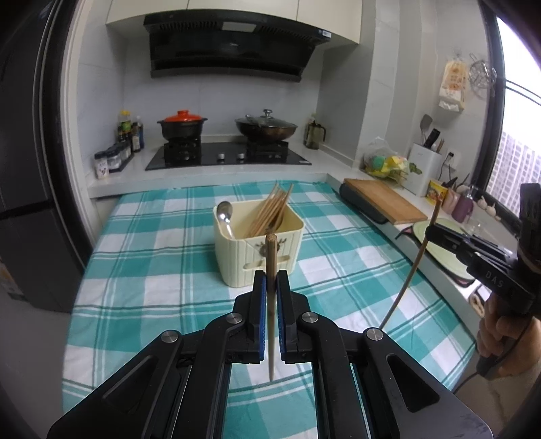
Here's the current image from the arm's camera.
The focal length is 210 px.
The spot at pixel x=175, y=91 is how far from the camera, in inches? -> approx. 37.3 inches
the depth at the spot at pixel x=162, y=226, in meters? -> approx. 0.535 meters
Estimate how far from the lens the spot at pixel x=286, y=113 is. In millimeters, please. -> approx. 1234 millimeters
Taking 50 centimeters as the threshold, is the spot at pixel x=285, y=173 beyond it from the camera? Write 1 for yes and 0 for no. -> 1
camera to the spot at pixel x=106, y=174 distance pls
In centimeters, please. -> approx. 63.8 centimeters
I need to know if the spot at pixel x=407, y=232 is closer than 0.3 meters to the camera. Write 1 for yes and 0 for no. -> 0
